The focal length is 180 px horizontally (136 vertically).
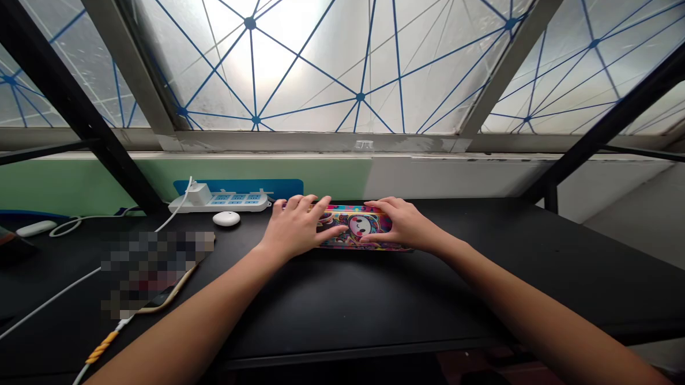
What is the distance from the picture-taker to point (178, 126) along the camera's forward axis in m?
0.394

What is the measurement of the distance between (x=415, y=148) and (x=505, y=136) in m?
0.341

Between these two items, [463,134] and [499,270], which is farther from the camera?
[463,134]

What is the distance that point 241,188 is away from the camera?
47.9 centimetres

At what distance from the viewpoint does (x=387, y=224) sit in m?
0.364

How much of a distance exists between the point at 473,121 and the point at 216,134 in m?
0.707

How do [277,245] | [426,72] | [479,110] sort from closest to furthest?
[277,245] < [426,72] < [479,110]

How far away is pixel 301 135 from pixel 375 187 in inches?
11.70

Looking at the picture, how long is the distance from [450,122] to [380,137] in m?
0.200

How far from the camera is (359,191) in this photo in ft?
1.891

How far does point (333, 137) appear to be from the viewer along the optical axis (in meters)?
0.508

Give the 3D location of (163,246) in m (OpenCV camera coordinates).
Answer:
(-0.426, 0.172, 0.376)

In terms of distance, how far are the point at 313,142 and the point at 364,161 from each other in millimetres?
158

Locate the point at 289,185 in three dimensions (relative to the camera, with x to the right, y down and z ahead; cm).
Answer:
(-15.4, -2.8, 50.4)

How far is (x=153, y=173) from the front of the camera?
1.271 ft

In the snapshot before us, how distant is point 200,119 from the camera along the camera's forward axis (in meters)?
0.400

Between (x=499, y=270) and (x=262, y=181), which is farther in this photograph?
(x=262, y=181)

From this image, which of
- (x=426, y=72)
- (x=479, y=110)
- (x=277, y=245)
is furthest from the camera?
(x=479, y=110)

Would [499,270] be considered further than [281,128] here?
No

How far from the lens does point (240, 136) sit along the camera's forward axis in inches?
17.58

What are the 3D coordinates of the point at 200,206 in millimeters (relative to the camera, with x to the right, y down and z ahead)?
(-352, 47, 404)

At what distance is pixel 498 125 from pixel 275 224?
79.2cm

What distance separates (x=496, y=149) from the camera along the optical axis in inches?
27.40
